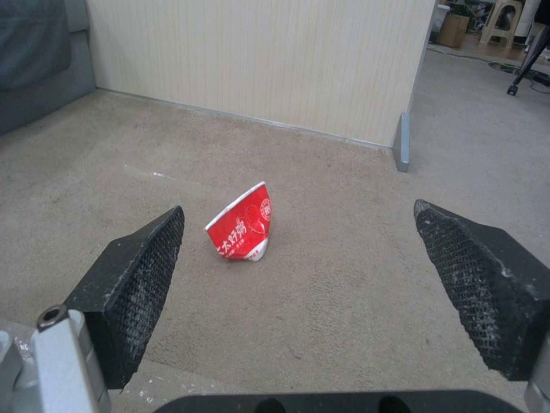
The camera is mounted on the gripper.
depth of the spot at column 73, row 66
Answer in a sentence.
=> I'd say 104.3cm.
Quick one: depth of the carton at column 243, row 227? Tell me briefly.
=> About 58.2cm.
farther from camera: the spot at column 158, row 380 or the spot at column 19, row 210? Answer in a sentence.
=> The spot at column 19, row 210 is more distant.
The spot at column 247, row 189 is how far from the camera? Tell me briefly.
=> Depth: 76.9cm.
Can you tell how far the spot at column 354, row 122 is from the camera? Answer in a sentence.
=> The depth is 101.7cm.
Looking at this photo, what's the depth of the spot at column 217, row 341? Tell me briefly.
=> About 45.8cm from the camera.
